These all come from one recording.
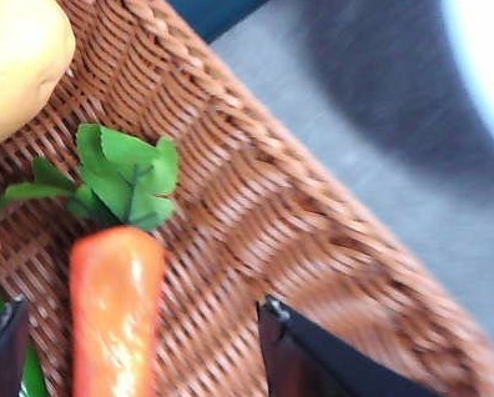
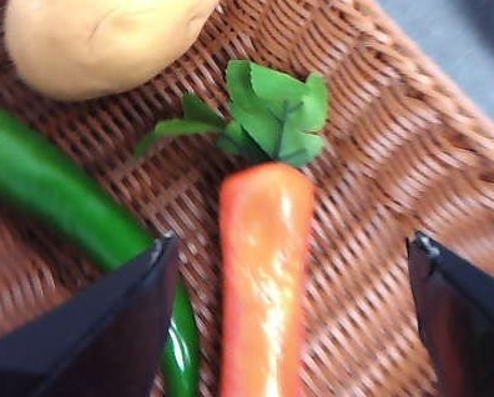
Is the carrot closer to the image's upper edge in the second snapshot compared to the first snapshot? yes
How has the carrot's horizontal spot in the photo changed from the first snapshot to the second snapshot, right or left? right
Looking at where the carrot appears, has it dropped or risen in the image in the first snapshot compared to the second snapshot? dropped
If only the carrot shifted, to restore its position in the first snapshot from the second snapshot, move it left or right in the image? left
